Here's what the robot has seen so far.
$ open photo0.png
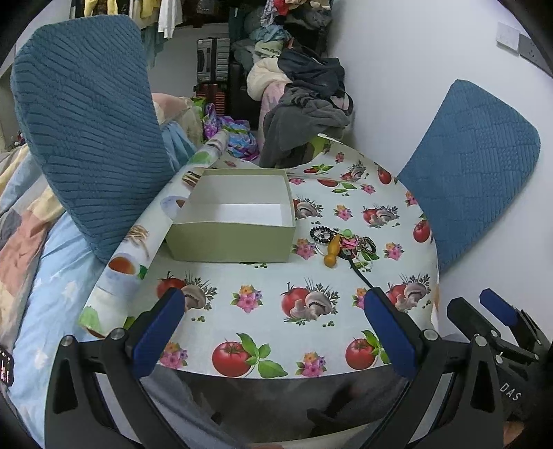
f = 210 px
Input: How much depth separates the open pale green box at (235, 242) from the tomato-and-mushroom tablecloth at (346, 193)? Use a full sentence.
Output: The distance from the camera to the tomato-and-mushroom tablecloth at (346, 193) exceeds that to the open pale green box at (235, 242) by 0.231 m.
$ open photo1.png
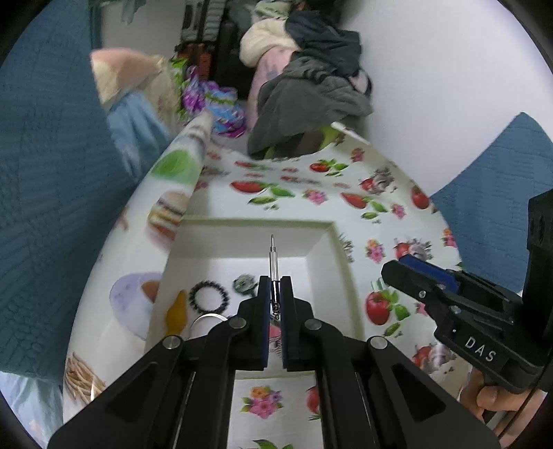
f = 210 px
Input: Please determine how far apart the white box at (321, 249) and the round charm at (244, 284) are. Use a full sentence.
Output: The actual distance between the white box at (321, 249) and the round charm at (244, 284) is close to 0.121 m.
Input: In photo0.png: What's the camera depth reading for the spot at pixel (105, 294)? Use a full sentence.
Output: Measured from the camera, the spot at pixel (105, 294) is 0.189 m away.
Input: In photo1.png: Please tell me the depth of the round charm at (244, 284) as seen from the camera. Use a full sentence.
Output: The distance between the lens and the round charm at (244, 284) is 0.298 m.
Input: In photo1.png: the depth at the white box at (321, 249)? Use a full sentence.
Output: From where the picture was taken, the white box at (321, 249) is about 0.290 m away.
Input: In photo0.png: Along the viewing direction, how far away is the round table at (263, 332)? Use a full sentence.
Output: The picture puts the round table at (263, 332) at a depth of 0.345 m.
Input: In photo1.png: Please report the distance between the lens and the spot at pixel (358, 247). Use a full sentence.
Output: Relative to the camera, the spot at pixel (358, 247) sits at a depth of 0.394 m.
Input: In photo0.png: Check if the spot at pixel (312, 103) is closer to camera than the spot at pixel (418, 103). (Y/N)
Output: N
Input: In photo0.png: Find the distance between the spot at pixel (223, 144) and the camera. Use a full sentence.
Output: Seen from the camera, the spot at pixel (223, 144) lies at a depth of 0.714 m.
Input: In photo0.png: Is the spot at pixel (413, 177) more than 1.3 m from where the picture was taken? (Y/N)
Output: N
